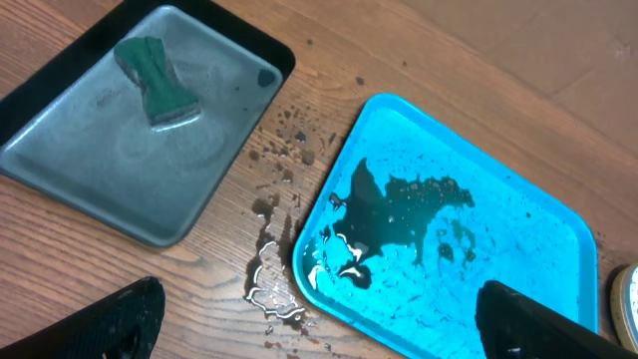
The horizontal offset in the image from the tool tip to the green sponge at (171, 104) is 156 millimetres left.
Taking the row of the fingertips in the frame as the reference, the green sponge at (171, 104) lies above it.
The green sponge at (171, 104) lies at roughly 340 millimetres from the camera.
